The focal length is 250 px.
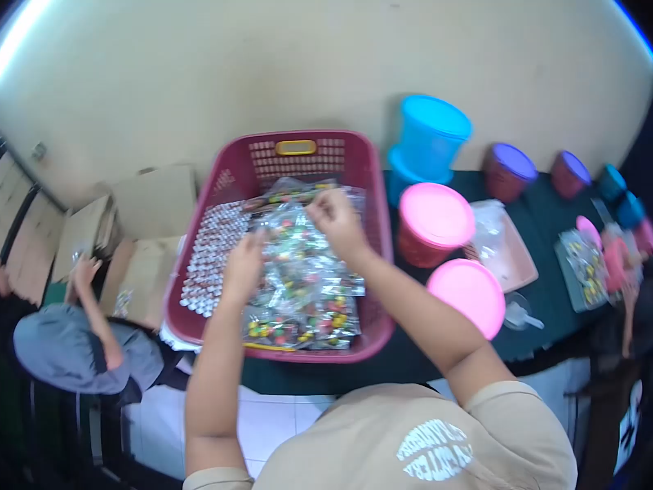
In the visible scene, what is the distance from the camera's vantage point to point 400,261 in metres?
0.784

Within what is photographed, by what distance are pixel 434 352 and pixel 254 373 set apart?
1.623ft

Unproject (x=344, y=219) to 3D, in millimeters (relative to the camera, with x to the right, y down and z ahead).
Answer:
(26, -38, 366)

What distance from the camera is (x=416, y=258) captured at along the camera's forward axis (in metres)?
0.741

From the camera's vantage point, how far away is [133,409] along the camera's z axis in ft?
3.505

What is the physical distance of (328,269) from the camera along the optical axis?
616mm

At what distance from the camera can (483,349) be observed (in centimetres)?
27.6

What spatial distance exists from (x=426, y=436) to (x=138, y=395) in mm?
838

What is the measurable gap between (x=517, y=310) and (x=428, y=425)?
2.201 ft

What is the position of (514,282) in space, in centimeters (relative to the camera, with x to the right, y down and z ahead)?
(67.2, 13.1, 70.1)

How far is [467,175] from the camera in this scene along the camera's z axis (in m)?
0.878

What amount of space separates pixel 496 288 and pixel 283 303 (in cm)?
53.3

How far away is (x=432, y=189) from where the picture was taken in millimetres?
636

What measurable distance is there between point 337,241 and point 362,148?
343 mm

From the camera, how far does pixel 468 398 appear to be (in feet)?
0.777

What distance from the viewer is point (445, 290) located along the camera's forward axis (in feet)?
1.667

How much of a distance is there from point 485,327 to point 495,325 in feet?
0.111

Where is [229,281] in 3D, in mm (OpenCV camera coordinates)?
(-145, 55, 354)
